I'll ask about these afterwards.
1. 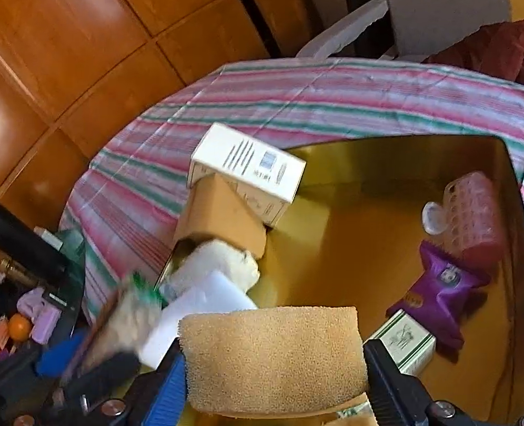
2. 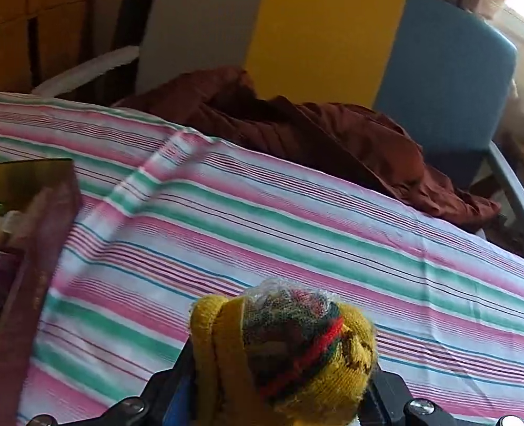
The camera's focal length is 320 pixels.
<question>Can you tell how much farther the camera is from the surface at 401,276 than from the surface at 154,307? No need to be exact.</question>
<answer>Approximately 77 millimetres</answer>
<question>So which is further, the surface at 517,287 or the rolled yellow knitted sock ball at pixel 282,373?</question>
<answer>The surface at 517,287</answer>
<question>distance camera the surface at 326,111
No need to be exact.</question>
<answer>Approximately 528 millimetres</answer>
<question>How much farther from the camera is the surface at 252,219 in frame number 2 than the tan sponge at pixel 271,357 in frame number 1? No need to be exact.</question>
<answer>235 millimetres</answer>
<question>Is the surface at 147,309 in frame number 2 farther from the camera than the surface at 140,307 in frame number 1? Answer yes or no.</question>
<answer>Yes</answer>
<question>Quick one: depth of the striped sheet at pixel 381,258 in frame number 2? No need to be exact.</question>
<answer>Approximately 327 millimetres</answer>
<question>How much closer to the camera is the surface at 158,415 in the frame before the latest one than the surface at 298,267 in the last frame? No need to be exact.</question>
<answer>225 millimetres</answer>
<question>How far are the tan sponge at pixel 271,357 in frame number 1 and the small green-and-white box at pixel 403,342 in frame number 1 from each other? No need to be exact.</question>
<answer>Approximately 101 millimetres</answer>
